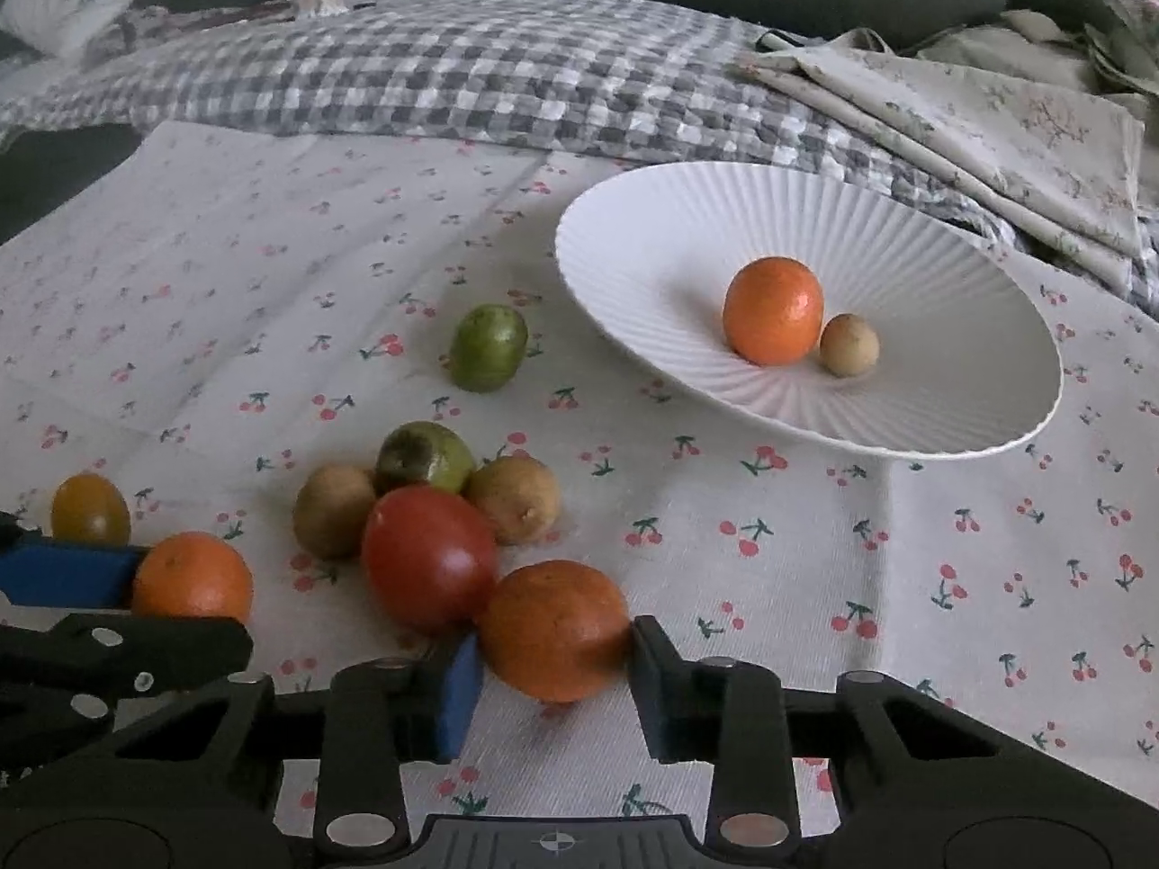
Pushing the small brown fruit at 848,344 to the red tomato at 428,558 moves it, in depth from the camera, closer
In the image, the red tomato at 428,558 is, relative to the white ribbed plate at 648,255, on the left.
The small brown fruit at 848,344, when compared with the lime in the photo, sits on the right.
If the robot picked up the green-brown fruit at 424,456, it would carry it to the small brown fruit at 848,344 by moving it to the right in the frame.
Sliding the red tomato at 428,558 over to the white ribbed plate at 648,255 would move it in the image in this vertical direction: up.
Vertical direction in the photo, the red tomato at 428,558 to the lime: up.
Compared with the white ribbed plate at 648,255, the red tomato at 428,558 is, in distance from the camera, closer.
